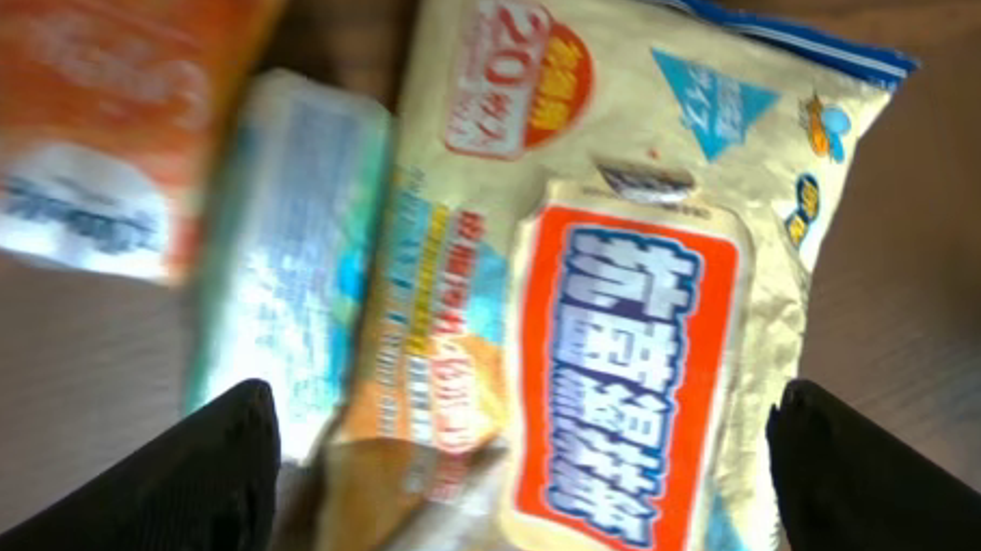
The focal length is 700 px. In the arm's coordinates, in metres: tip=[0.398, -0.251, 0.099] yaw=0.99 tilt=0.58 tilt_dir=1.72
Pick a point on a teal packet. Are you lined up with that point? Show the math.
Teal packet: pixel (290, 238)
Going straight down, the gripper lands at: (370, 291)
Gap right in the image ≈ -0.018 m
Gap up in the image ≈ 0.015 m
Image right, in the arm's axes = (cos(yaw), sin(yaw)) = (cos(0.99), sin(0.99)) = (0.549, 0.836)
Image up, in the arm's axes = (-sin(yaw), cos(yaw)) = (-0.836, 0.549)
Move = gap right * image right + gap up * image up = -0.018 * (0.549, 0.836) + 0.015 * (-0.836, 0.549) = (-0.022, -0.007) m
Target = tip + move = (0.398, -0.251) + (-0.022, -0.007) = (0.376, -0.258) m
Length of the move = sqrt((-0.022)^2 + (-0.007)^2) = 0.023 m
Lined up (within 0.02 m)? 0.023 >= 0.02, so no
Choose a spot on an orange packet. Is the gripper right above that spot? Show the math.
Orange packet: pixel (122, 11)
Going straight down, the gripper lands at: (370, 291)
Gap right in the image ≈ -0.049 m
Gap up in the image ≈ 0.061 m
Image right, in the arm's axes = (cos(yaw), sin(yaw)) = (cos(0.99), sin(0.99)) = (0.549, 0.836)
Image up, in the arm's axes = (-sin(yaw), cos(yaw)) = (-0.836, 0.549)
Move = gap right * image right + gap up * image up = -0.049 * (0.549, 0.836) + 0.061 * (-0.836, 0.549) = (-0.078, -0.007) m
Target = tip + move = (0.398, -0.251) + (-0.078, -0.007) = (0.320, -0.258) m
Length of the move = sqrt((-0.078)^2 + (-0.007)^2) = 0.078 m
Lined up (within 0.02 m)? 0.078 >= 0.02, so no
